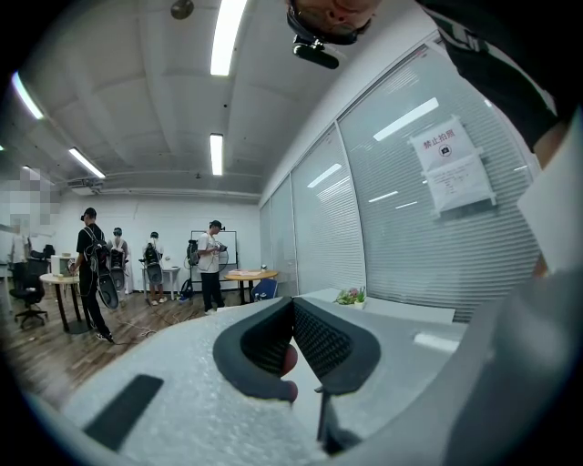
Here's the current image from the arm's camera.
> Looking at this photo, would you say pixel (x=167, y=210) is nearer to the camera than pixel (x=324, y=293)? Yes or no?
no
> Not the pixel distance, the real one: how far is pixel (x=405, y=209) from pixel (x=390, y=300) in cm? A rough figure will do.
60 cm
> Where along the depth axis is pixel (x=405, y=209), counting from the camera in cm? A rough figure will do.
70 cm
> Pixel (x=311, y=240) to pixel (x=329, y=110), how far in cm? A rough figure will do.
157 cm
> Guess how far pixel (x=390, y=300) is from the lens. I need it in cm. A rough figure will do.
75 cm
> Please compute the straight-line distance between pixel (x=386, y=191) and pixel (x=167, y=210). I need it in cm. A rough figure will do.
478 cm
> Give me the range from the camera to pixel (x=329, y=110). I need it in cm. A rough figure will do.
127 cm
